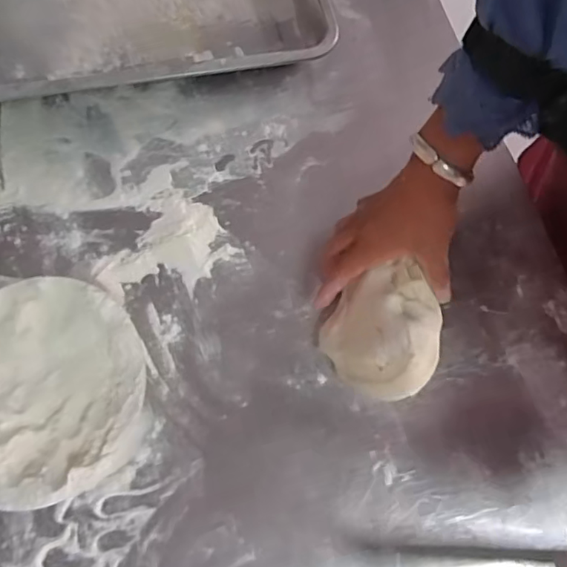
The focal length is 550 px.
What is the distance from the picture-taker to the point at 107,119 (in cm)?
57.2

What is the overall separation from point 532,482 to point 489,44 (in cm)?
36.2

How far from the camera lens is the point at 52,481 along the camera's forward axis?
1.467ft

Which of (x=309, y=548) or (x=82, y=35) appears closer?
(x=309, y=548)

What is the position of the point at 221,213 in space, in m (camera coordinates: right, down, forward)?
(-0.061, -0.072, 0.547)

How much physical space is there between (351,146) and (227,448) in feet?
1.019

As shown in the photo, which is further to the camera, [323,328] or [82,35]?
[82,35]

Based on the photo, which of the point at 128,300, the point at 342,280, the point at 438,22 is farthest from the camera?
the point at 438,22

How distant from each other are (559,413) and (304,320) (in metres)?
0.234

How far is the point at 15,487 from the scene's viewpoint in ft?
1.460

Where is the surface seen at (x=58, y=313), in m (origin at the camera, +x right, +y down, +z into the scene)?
(-0.191, 0.023, 0.482)

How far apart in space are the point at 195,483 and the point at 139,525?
0.054 m

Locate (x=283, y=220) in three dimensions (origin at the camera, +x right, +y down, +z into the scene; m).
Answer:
(0.001, -0.065, 0.549)

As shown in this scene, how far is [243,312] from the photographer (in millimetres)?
528

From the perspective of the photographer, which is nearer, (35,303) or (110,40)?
(35,303)

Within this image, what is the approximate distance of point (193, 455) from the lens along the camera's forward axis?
50.5cm

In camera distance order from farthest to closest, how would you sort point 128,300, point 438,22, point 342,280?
point 438,22 → point 128,300 → point 342,280

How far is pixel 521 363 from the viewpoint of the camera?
0.509 meters

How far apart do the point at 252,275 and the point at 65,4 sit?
0.355m

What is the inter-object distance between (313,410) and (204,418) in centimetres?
9.6

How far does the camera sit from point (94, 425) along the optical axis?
0.467 metres

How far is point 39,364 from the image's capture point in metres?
0.482

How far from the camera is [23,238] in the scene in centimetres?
55.0
